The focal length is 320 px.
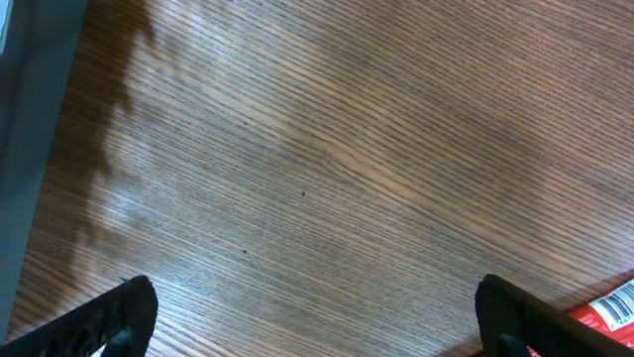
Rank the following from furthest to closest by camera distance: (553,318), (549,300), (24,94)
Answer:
(549,300) → (24,94) → (553,318)

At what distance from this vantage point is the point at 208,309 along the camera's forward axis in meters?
0.182

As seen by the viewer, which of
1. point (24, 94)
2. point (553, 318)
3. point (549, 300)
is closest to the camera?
point (553, 318)

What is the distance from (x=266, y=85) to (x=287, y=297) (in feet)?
0.367

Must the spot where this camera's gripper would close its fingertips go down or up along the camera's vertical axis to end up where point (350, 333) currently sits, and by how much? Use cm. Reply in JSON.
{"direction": "down", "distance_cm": 5.2}

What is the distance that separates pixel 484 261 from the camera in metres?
0.164

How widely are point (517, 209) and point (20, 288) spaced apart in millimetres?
282

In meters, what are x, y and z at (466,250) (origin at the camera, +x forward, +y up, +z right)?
(0.163, -0.036, 0.075)

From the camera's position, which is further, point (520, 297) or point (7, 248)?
point (7, 248)

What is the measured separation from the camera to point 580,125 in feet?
0.485

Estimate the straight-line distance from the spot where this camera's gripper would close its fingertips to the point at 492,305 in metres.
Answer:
0.049

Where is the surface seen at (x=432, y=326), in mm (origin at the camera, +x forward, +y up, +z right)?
(173, -80, 62)

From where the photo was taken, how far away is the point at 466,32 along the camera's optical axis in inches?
5.66

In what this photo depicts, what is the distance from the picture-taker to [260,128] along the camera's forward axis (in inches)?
6.28

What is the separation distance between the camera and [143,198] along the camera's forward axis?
6.76 inches

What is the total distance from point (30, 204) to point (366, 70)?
0.192 meters

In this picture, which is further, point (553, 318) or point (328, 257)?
point (328, 257)

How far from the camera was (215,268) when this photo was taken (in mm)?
176

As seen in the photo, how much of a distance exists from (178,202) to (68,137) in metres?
0.068

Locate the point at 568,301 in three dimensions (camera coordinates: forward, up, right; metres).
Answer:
(0.164, -0.063, 0.129)

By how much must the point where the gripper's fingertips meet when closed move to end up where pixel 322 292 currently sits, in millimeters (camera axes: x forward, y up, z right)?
(79, -27, 3)

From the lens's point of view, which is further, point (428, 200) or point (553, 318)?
point (428, 200)

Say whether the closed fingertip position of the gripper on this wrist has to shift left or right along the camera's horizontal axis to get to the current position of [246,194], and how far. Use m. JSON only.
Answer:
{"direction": "left", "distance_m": 0.037}

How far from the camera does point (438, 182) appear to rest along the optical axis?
0.158m

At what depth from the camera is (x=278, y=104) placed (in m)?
0.156

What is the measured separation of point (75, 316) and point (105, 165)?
4.91 inches

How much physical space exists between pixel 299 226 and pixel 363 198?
3.6 cm
